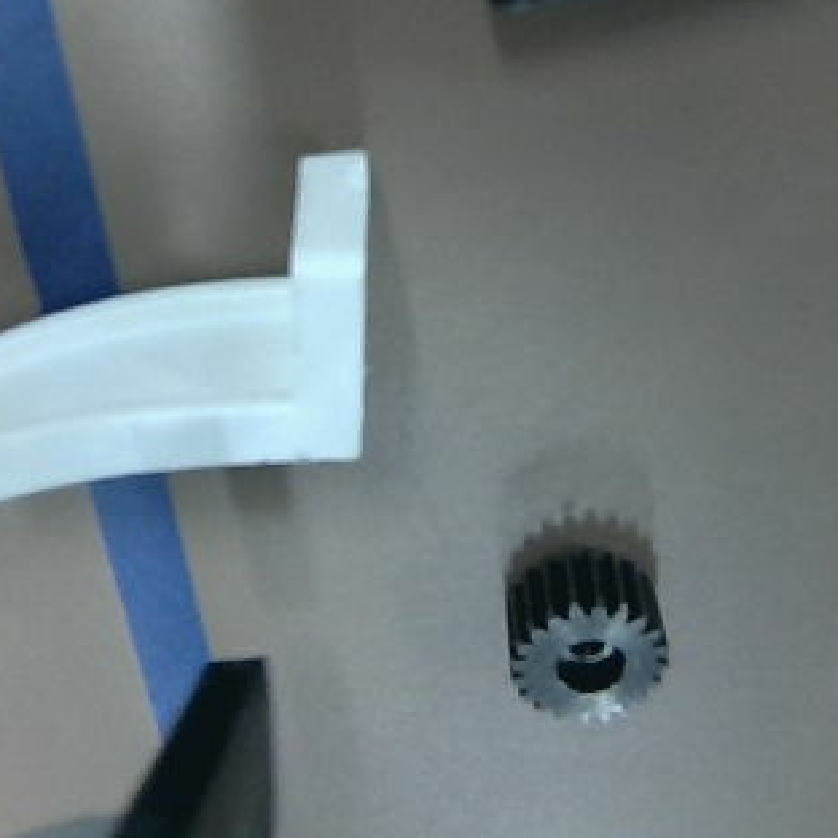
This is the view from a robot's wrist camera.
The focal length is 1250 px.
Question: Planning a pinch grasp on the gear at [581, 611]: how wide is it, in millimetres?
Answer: approximately 20mm

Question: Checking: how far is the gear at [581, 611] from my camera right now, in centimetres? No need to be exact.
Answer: approximately 16cm

